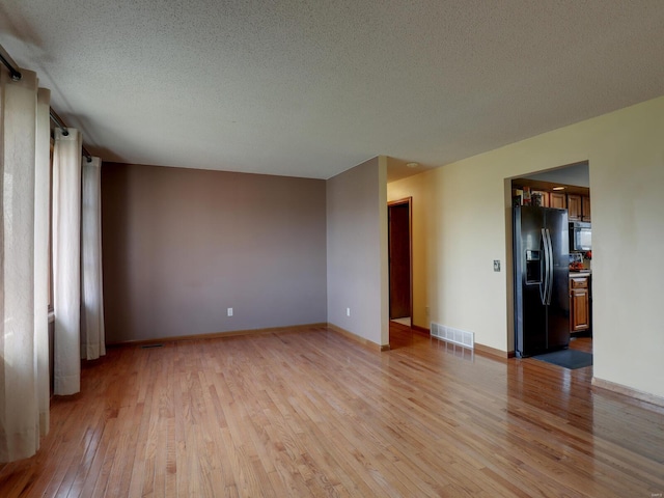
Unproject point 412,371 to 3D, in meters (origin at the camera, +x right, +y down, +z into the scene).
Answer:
(0.86, 1.31, 3.68)

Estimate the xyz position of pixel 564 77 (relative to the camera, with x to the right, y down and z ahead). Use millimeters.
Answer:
(1660, -1224, 2463)

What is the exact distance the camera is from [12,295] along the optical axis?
80.6 inches

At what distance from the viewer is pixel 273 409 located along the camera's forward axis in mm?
2816

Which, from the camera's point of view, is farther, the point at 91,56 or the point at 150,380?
the point at 150,380

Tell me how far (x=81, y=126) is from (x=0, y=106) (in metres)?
1.54

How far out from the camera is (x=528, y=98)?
9.16ft

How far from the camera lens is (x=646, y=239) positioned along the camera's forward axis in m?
2.91

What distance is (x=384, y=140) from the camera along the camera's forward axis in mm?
3895

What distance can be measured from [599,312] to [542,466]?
188 cm

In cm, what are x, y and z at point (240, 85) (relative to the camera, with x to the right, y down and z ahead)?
(-68, -122, 257)

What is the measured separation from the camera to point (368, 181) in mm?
4730

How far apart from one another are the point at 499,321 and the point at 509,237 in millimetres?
1031

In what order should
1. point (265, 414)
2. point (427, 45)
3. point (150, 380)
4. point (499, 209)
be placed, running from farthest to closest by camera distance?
1. point (499, 209)
2. point (150, 380)
3. point (265, 414)
4. point (427, 45)

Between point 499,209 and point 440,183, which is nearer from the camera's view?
point 499,209

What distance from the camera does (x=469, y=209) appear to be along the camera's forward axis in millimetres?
4633

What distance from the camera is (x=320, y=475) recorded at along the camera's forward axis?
1.97 m

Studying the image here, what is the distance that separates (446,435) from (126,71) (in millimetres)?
3330

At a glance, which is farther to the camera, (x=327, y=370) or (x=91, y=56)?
(x=327, y=370)

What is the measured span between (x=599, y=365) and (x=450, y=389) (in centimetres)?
141

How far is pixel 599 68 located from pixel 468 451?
269cm

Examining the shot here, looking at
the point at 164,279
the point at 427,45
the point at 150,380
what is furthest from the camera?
the point at 164,279

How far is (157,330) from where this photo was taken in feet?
16.4
